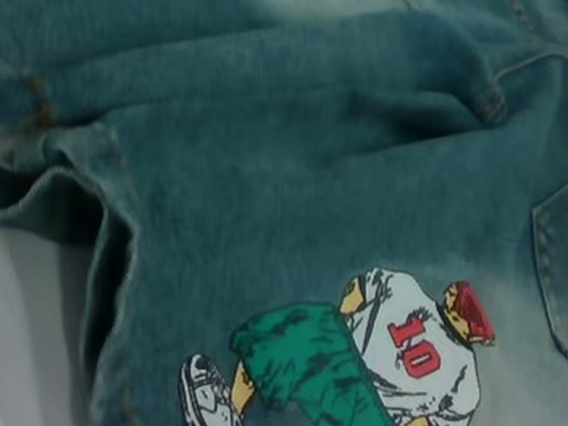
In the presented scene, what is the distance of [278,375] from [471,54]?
181 millimetres

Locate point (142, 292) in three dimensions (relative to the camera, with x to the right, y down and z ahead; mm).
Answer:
(-36, 20, 250)

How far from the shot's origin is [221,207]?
28.1cm

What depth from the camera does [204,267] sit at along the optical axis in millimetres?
269

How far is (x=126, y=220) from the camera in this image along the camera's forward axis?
217mm

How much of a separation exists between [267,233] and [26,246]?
80mm

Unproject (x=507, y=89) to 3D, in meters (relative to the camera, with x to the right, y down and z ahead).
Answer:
(0.096, -0.054, 0.434)

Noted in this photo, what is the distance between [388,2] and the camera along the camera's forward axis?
0.439 metres

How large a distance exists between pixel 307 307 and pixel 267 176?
1.63 inches

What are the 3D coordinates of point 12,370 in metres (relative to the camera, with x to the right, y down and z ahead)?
(-0.061, 0.035, 0.219)

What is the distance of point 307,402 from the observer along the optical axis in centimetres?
28.1

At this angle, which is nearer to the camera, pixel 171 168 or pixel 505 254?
pixel 171 168

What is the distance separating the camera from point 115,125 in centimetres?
24.8

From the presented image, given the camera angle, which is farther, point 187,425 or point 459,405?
point 459,405

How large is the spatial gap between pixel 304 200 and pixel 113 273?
3.48 inches

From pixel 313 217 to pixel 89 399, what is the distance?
104 millimetres

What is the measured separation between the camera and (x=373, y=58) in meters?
0.355

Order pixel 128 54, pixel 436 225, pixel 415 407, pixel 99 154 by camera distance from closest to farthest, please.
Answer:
pixel 99 154
pixel 128 54
pixel 415 407
pixel 436 225

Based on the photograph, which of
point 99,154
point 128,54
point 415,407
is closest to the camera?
point 99,154

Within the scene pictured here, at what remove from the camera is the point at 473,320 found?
1.198 ft

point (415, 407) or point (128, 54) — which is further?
point (415, 407)

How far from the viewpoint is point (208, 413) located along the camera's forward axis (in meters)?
0.251

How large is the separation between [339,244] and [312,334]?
3.6 cm
